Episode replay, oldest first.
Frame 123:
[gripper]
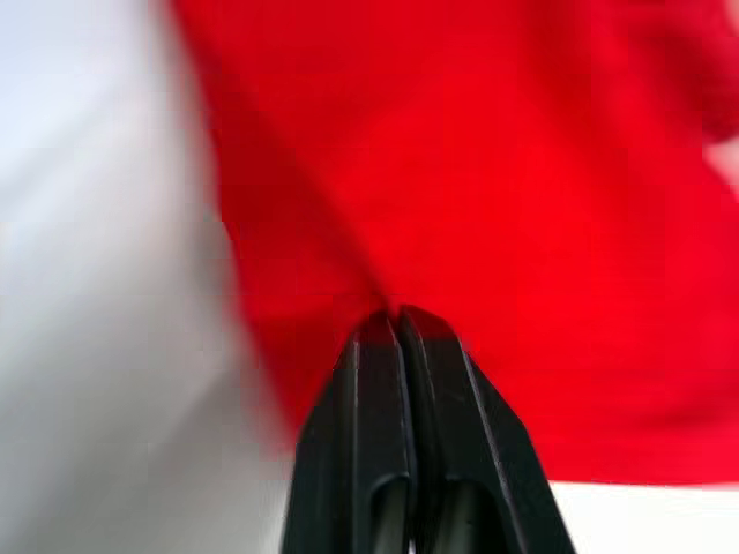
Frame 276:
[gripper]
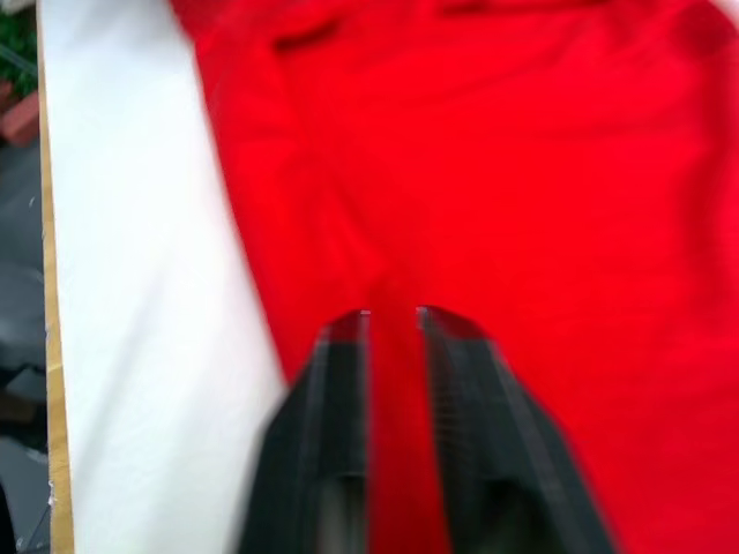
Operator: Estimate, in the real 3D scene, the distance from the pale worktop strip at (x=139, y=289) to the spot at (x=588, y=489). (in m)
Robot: Approximately 0.16 metres.
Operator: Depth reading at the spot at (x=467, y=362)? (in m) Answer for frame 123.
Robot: Looks like 0.07 metres.
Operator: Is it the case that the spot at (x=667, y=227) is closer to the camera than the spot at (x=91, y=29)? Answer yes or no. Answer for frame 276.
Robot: Yes
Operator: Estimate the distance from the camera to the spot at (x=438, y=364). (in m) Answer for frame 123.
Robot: Looks like 0.07 metres.
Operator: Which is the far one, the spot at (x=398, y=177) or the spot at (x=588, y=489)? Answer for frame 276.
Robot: Probably the spot at (x=398, y=177).
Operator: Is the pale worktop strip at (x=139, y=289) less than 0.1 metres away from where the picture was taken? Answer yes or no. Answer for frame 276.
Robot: No
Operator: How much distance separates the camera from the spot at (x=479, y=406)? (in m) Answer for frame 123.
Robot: It's 0.06 metres away.
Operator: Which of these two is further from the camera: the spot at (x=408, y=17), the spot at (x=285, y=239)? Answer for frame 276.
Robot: The spot at (x=408, y=17) is the more distant one.
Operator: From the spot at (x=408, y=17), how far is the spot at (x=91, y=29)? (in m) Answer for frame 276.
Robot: Straight line: 0.20 metres.
